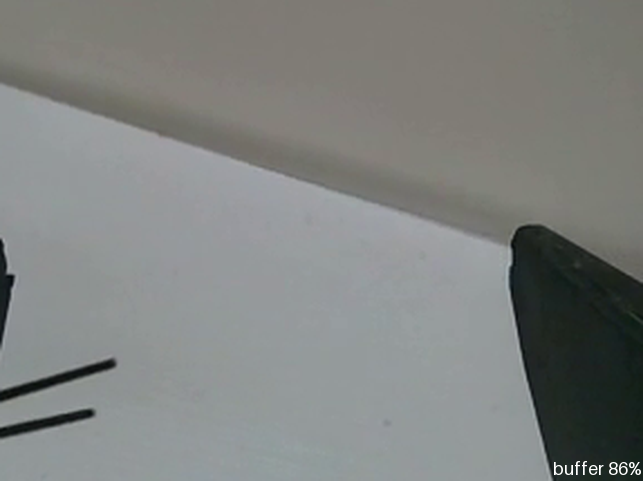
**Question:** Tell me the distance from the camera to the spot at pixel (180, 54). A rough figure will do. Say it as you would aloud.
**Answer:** Five hundred seventy-five millimetres

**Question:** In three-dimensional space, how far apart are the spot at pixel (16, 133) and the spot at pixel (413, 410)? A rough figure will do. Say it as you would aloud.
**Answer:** Three hundred thirteen millimetres

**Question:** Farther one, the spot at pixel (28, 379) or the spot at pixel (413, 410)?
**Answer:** The spot at pixel (413, 410)

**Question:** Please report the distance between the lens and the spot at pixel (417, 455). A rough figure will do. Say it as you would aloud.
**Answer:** Five hundred fifty-five millimetres

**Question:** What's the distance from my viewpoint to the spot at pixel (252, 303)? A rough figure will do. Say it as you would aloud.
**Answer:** Five hundred seventy-one millimetres

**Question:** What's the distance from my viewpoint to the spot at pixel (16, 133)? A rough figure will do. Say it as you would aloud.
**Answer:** Five hundred seventy-five millimetres

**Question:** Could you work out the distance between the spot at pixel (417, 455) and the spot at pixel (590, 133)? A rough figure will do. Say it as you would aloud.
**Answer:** Two hundred forty-six millimetres

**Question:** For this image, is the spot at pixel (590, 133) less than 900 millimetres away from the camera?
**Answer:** Yes

